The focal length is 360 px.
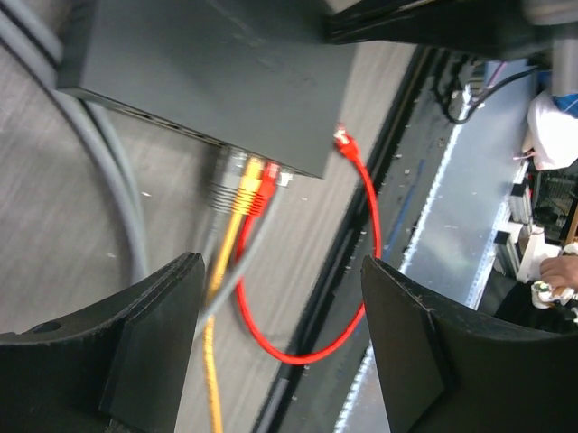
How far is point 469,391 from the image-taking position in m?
0.063

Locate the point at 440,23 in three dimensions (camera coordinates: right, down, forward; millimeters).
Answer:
(65, -84, 151)

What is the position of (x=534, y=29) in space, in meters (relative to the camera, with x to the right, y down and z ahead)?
(0.082, -0.063, 0.117)

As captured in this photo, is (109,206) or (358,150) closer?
(109,206)

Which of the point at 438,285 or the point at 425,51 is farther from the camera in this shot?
the point at 438,285

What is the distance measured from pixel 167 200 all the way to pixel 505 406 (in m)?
0.172

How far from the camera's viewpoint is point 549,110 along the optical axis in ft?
2.303

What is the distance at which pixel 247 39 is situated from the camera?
17.2 centimetres

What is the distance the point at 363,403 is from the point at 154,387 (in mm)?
409

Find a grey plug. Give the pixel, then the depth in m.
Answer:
(224,185), 0.193 m

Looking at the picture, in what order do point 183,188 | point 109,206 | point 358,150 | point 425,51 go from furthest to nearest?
point 425,51, point 358,150, point 183,188, point 109,206

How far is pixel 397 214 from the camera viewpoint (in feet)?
1.301

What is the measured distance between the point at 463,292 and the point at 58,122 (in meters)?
0.691

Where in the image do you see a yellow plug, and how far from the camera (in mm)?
(246, 185), 205 mm

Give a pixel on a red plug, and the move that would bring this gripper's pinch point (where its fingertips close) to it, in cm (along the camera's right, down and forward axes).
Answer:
[263, 189], offset (-1.3, -3.6, 6.7)

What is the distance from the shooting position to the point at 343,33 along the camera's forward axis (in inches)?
7.92

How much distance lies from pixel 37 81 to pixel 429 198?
41.3cm

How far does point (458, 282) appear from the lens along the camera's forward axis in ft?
2.029

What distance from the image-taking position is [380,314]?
0.121 meters

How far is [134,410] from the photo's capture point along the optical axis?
8.2cm
